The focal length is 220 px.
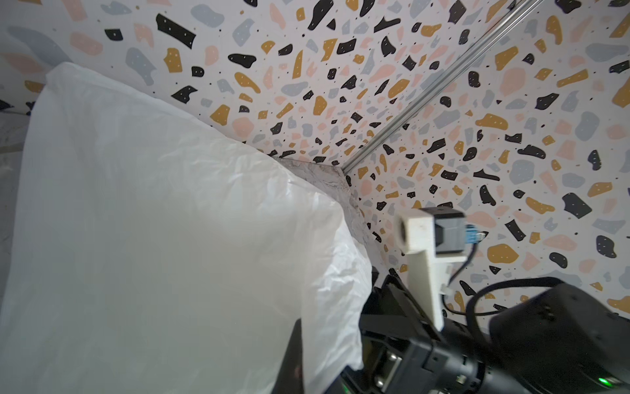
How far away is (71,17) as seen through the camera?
282 mm

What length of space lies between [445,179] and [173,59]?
768 mm

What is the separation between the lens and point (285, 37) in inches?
16.08

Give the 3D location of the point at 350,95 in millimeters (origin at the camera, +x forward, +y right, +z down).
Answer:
(603, 109, -285)

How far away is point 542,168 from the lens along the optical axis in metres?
0.576

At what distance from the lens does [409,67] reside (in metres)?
0.598

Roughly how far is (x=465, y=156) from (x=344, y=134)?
38.0 centimetres

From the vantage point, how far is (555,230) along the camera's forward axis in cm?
56.5

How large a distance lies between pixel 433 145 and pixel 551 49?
31.7 centimetres

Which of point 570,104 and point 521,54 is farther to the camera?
point 521,54

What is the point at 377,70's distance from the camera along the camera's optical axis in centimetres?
56.4

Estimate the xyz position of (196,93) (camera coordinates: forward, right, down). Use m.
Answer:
(0.432, -0.226, -0.210)

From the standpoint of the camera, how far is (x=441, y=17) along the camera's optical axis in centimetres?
50.3

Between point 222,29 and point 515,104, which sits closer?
point 222,29

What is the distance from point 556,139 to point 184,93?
0.875m

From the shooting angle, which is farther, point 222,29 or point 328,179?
point 328,179

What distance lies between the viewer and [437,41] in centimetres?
55.7

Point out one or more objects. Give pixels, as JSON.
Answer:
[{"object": "white plastic bag", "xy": [154, 238]}]
